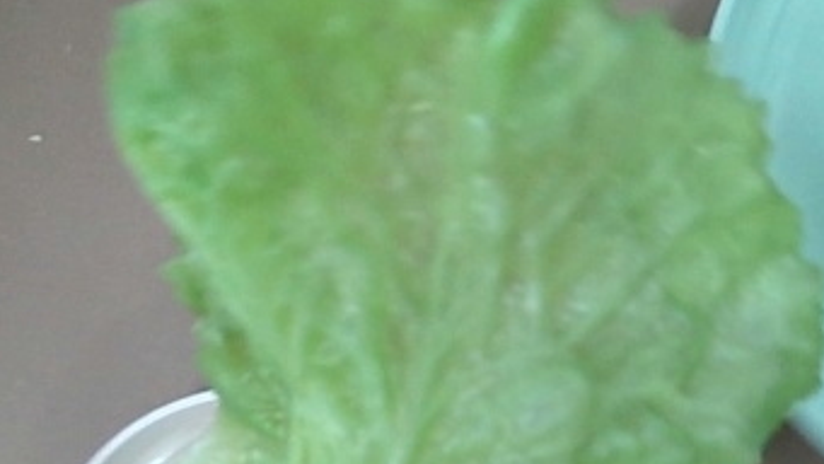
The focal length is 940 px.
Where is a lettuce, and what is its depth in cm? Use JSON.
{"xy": [494, 276], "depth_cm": 16.2}
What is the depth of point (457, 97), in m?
0.161
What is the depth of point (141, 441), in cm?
30.5
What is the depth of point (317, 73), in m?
0.162
